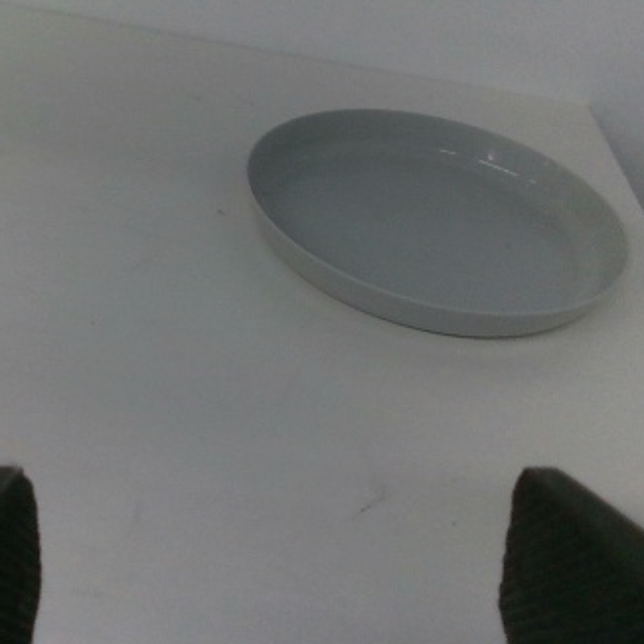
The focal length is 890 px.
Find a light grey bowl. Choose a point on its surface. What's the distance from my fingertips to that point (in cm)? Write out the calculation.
Where the fingertips would meet: pixel (273, 533), depth: about 11.9 cm
Light grey bowl: pixel (431, 220), depth: about 45.0 cm
Forward = object depth - fingertip depth = 45.0 - 11.9 = 33.1 cm
Right of the fingertips: about 10.0 cm
Down from the fingertips: about -6.9 cm
Total distance = sqrt(forward^2 + right^2 + down^2) = sqrt(33.1^2 + 10.0^2 + (-6.9)^2) = 35.3 cm
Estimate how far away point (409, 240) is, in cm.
43.3
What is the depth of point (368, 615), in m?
0.260
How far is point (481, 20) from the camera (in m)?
0.587
